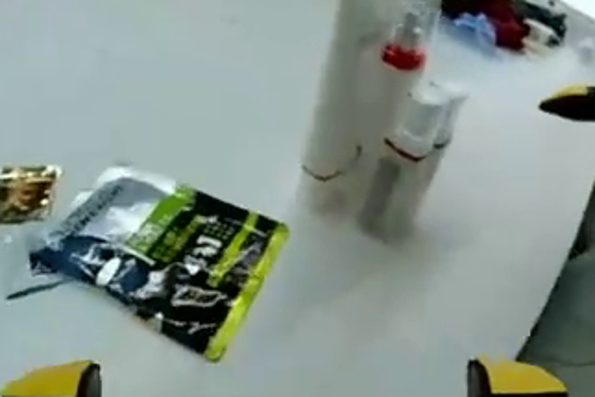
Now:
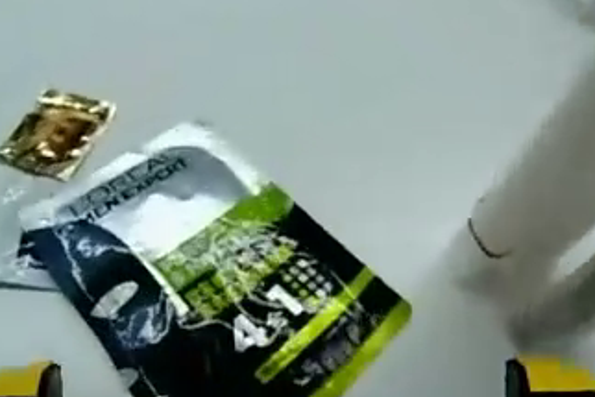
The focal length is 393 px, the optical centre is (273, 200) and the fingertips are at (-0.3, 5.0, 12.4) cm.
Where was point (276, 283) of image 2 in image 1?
[200, 234]
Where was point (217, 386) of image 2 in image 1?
[187, 297]
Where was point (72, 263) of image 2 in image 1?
[73, 260]
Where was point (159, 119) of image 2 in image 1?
[91, 167]
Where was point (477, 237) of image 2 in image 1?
[310, 171]
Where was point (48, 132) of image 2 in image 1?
[18, 195]
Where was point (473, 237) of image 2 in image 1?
[308, 172]
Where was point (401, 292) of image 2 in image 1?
[277, 218]
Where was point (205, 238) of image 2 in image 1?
[150, 223]
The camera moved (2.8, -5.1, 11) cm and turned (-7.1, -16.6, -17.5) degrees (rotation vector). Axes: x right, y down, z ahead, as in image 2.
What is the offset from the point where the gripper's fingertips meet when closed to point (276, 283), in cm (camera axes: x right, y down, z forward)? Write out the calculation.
Same point in image 1: (200, 234)
Lens distortion: small
Corrected for the turn = (200, 234) rotated by (7.1, 16.6, 17.5) degrees = (314, 180)
Disparity in y = 180 - 283 = -103 px
Pixels from centre = 180 - 200 = -20 px
Depth = (focal length * move down - pixels from centre * move ahead) / disparity = (393 * (-5.1) - (-20) * 11) / (-103) = (-2004.3 - (-220)) / (-103) = -1784.3 / (-103) = 17.3 cm
Right of the camera = (x - centre x) * depth / focal length = (276 - 273) * 17.3 / 393 = 0.1 cm
Down from the camera = (y - centre y) * depth / focal length = (283 - 200) * 17.3 / 393 = 3.7 cm
From the fingertips = (right, down, depth) - fingertips = (0.1, 3.7, 17.3) - (-0.3, 5.0, 12.4) = (0.4, -1.3, 4.9) cm
Between the fingers? no
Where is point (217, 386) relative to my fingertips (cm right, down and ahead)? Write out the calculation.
Same point in image 1: (187, 297)
Lens distortion: too large to triangulate
Depth ≈ 14.1 cm
Right of the camera ≈ -2.2 cm
Down from the camera ≈ 7.3 cm
From the fingertips = (right, down, depth) - fingertips = (-2.2, 7.3, 14.1) - (-0.3, 5.0, 12.4) = (-1.9, 2.3, 1.7) cm
Between the fingers? no
